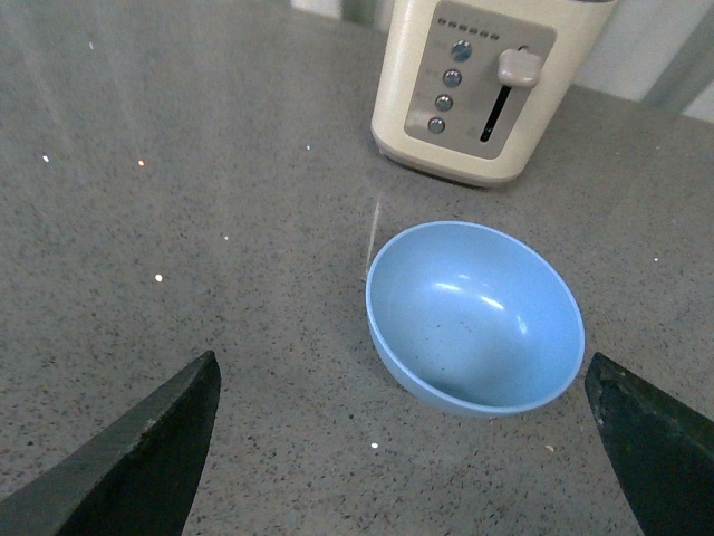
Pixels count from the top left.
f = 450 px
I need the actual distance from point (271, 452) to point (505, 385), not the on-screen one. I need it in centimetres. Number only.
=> 15
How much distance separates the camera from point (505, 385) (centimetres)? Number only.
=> 28
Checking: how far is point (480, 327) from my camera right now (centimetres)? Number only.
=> 32
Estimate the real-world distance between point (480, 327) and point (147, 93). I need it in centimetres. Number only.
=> 40
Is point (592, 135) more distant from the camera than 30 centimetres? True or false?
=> True.
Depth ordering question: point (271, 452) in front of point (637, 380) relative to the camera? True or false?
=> False.
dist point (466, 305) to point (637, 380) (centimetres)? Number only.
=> 24
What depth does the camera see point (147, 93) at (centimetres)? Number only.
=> 45
